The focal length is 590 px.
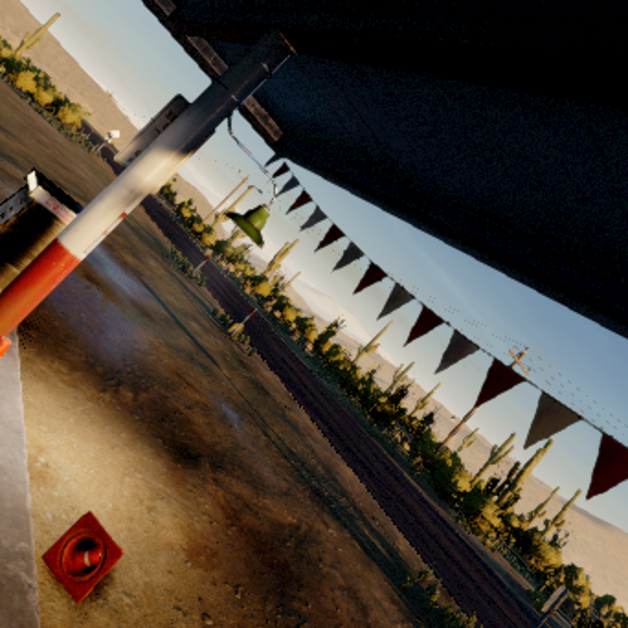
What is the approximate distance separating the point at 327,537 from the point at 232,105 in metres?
6.98

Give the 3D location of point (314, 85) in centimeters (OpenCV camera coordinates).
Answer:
(1, -242, 595)

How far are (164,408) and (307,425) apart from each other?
7.95 metres

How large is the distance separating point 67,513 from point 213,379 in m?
7.42

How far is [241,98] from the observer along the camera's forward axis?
490 centimetres

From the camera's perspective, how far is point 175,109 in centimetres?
496

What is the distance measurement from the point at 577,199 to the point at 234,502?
578 cm

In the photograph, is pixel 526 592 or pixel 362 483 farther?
pixel 526 592

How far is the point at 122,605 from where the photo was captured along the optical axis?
4.66 metres

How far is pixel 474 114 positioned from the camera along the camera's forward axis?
383 centimetres

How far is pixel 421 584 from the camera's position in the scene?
448 inches

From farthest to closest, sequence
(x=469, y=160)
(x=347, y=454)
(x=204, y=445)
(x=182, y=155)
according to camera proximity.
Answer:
(x=347, y=454)
(x=204, y=445)
(x=182, y=155)
(x=469, y=160)

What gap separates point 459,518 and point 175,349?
56.7ft

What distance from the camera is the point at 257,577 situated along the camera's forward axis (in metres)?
6.64

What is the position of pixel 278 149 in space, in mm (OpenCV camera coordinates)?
(-542, -2543, 8791)

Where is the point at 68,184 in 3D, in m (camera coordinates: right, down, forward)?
(-8.58, -4.63, 20.59)

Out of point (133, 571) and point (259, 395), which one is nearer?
point (133, 571)

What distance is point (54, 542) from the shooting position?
466cm

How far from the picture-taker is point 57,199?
5304 mm

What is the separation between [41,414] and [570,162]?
17.5ft

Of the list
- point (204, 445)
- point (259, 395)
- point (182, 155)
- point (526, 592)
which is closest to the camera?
point (182, 155)

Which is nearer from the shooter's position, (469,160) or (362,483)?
(469,160)

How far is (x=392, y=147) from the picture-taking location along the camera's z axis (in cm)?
572
